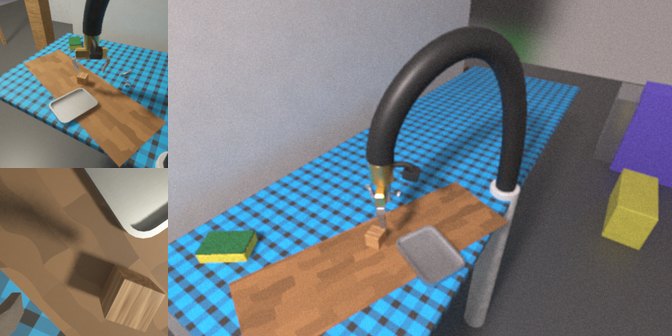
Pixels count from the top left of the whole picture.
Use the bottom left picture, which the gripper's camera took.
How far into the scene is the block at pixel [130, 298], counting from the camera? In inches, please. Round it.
6 inches
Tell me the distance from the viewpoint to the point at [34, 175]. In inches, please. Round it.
6 inches
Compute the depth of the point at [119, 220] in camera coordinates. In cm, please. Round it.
16 centimeters
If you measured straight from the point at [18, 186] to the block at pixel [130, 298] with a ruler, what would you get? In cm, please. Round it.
13 centimeters
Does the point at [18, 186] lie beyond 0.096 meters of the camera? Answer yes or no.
yes
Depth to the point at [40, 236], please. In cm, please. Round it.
18 centimeters
